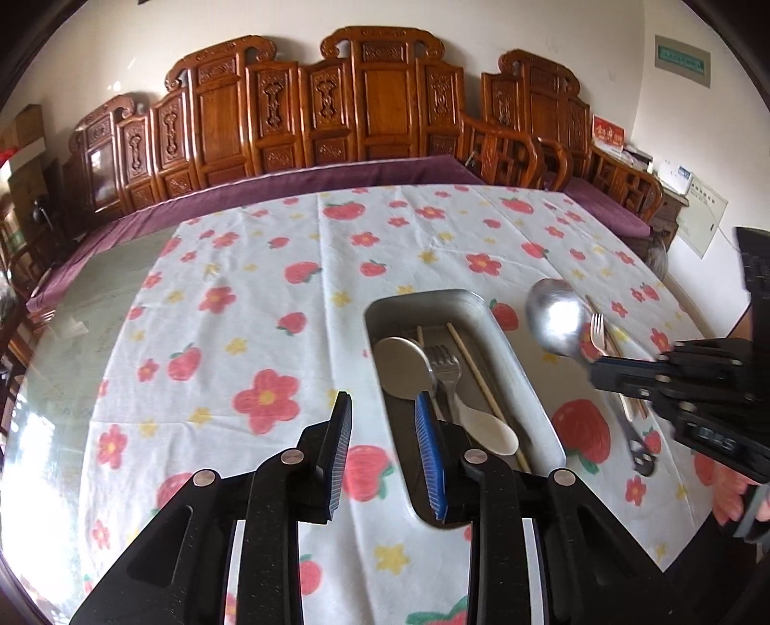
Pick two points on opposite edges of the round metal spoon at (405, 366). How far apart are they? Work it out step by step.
True size ≈ 4.8 cm
Edges: (379, 377), (427, 358)
Apparent size = √((427 − 379)² + (377 − 358)²) = 52 px
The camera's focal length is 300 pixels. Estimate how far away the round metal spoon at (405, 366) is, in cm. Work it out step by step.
Depth = focal length × true size / apparent size = 300 × 4.8 / 52 = 27.7 cm
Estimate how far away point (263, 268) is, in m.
0.408
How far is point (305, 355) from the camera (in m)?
0.305
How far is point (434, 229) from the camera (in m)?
0.483
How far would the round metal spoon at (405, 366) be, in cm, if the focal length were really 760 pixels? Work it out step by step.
Depth = focal length × true size / apparent size = 760 × 4.8 / 52 = 70.2 cm
